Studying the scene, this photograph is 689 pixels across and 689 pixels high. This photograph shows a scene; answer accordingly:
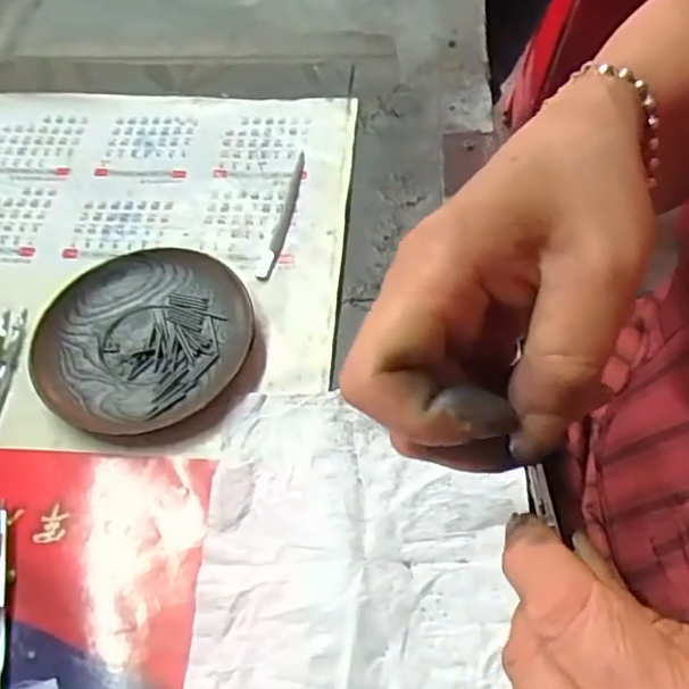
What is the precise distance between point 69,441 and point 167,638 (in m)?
0.12

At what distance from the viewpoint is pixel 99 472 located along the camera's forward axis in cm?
34.5

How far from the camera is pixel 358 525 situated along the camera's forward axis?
0.31 m

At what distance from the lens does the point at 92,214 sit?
44.6cm

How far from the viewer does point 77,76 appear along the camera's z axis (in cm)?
52.3

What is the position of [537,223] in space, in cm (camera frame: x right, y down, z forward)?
(5.2, -3.2, 18.3)

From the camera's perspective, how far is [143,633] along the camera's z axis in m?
0.30

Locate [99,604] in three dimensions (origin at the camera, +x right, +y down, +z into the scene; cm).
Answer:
(-11.0, 11.7, 30.8)

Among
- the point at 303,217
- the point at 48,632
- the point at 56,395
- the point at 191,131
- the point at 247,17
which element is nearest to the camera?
the point at 48,632

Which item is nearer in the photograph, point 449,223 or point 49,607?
point 449,223

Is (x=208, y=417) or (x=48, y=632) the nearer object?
(x=48, y=632)

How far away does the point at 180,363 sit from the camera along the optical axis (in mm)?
370

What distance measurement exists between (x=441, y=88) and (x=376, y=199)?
0.12m

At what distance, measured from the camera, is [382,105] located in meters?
0.49

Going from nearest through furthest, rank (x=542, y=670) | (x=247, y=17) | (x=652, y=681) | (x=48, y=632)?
(x=652, y=681) → (x=542, y=670) → (x=48, y=632) → (x=247, y=17)

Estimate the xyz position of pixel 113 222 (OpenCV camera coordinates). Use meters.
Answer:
(-0.149, -0.079, 0.440)

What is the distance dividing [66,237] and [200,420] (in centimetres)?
17.0

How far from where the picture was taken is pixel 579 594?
0.16m

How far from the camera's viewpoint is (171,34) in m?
0.57

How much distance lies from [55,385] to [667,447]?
293 mm

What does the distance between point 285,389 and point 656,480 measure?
183mm

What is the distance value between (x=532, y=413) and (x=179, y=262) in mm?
272

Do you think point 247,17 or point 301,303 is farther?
point 247,17
